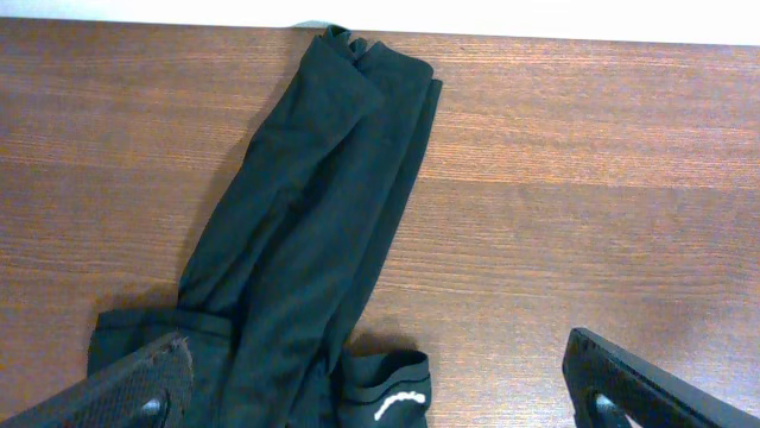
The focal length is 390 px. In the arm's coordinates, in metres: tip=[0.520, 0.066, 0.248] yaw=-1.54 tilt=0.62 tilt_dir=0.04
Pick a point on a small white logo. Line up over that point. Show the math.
Small white logo: pixel (405, 396)
Spot straight below the gripper: (379, 298)
Error right in the image: about 0.023 m
Error up in the image: about -0.080 m
Image right, in the arm's axes = (cos(yaw), sin(yaw)) = (cos(-1.54), sin(-1.54)) = (0.031, -1.000)
Image up, in the arm's axes = (-sin(yaw), cos(yaw)) = (1.000, 0.031)
Move = error right * image right + error up * image up = 0.023 * (0.031, -1.000) + (-0.080) * (1.000, 0.031) = (-0.079, -0.025) m
New position = tip + move = (0.520, 0.066) + (-0.079, -0.025) = (0.441, 0.041) m
Length of the move = sqrt((-0.079)^2 + (-0.025)^2) = 0.083 m
Lined up before the move (within 0.02 m)? 0.083 >= 0.02, so no
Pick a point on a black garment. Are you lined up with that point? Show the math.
Black garment: pixel (278, 281)
Spot straight below the gripper: (379, 298)
Error right in the image: about -0.086 m
Error up in the image: about 0.014 m
Image right, in the arm's axes = (cos(yaw), sin(yaw)) = (cos(-1.54), sin(-1.54)) = (0.031, -1.000)
Image up, in the arm's axes = (-sin(yaw), cos(yaw)) = (1.000, 0.031)
Move = error right * image right + error up * image up = -0.086 * (0.031, -1.000) + 0.014 * (1.000, 0.031) = (0.011, 0.086) m
New position = tip + move = (0.520, 0.066) + (0.011, 0.086) = (0.531, 0.152) m
Length of the move = sqrt(0.011^2 + 0.086^2) = 0.087 m
Lined up (within 0.02 m)? 0.087 >= 0.02, so no
